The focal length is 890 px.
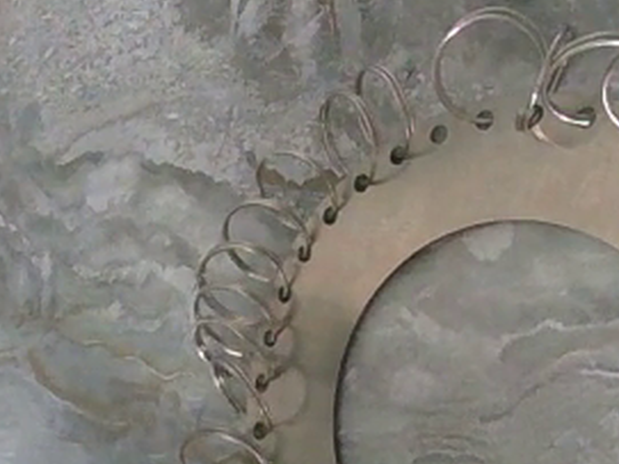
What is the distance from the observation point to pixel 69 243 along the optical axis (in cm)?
27.8

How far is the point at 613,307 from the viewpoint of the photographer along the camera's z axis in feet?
0.569

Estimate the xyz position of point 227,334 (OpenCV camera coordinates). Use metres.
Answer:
(-0.021, 0.027, 0.234)

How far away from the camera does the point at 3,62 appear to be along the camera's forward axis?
1.023 feet

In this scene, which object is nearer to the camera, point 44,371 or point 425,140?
point 425,140

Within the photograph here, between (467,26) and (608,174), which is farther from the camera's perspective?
(467,26)

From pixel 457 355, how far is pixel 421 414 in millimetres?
16

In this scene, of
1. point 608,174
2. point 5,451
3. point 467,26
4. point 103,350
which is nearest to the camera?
point 608,174

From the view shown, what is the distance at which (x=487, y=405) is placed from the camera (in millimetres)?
187

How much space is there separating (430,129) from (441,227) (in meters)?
0.023

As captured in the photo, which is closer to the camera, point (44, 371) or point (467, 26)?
point (467, 26)

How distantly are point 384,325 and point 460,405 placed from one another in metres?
0.026

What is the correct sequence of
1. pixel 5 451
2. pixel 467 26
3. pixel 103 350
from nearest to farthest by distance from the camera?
pixel 467 26, pixel 103 350, pixel 5 451

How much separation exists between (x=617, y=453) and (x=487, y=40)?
3.61 inches

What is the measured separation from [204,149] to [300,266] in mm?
48

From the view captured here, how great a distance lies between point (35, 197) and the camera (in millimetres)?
292

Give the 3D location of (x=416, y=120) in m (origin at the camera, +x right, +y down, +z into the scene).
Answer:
(0.025, -0.026, 0.205)

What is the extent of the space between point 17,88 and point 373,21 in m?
0.145

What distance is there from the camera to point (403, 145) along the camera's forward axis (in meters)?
0.207

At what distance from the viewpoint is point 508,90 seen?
192 mm

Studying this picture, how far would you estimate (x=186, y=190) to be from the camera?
25.0 centimetres

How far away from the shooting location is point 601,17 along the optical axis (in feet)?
0.594

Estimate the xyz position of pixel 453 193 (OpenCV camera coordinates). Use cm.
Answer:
(3.2, -0.9, 19.6)
